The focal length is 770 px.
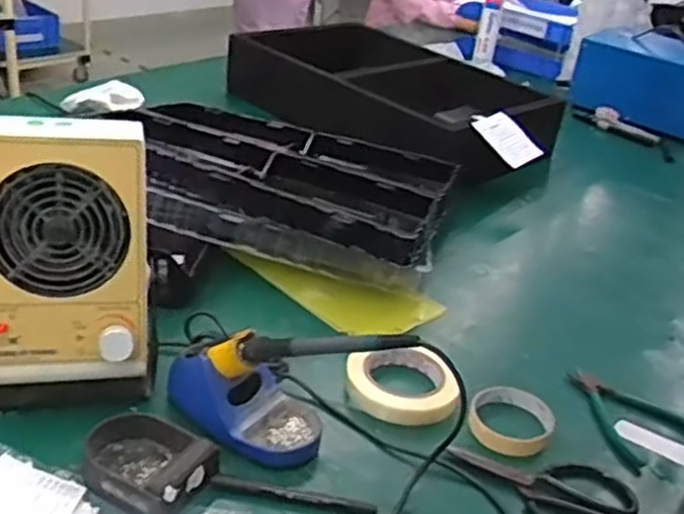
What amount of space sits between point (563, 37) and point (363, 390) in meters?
1.286

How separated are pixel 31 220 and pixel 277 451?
279mm

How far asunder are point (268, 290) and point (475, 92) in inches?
28.47

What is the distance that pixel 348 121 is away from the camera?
1330 mm

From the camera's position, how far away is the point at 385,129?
1.280 metres

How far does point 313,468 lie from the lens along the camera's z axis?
0.676 metres

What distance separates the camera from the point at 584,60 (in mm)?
1640

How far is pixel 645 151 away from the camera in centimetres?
151.8

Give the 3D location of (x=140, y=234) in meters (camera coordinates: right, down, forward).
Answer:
(-0.169, -0.019, 0.653)

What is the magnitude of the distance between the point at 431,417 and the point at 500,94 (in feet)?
2.811

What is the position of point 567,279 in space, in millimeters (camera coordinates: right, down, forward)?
(306, 30, 1041)

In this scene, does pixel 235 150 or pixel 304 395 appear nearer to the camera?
pixel 304 395

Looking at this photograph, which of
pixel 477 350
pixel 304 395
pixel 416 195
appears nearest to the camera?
pixel 304 395

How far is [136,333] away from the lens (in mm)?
670

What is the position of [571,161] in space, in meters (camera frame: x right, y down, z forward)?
(0.419, -0.173, 1.395)

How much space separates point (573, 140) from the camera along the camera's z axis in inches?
58.16

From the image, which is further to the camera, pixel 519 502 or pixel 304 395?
pixel 304 395

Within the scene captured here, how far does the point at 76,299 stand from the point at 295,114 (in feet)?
2.655

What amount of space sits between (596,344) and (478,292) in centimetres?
15.4

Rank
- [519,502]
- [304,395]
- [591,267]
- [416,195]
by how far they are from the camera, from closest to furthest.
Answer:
[519,502] < [304,395] < [416,195] < [591,267]

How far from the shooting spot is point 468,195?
1.177m

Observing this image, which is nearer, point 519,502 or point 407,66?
point 519,502

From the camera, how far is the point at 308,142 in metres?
1.167
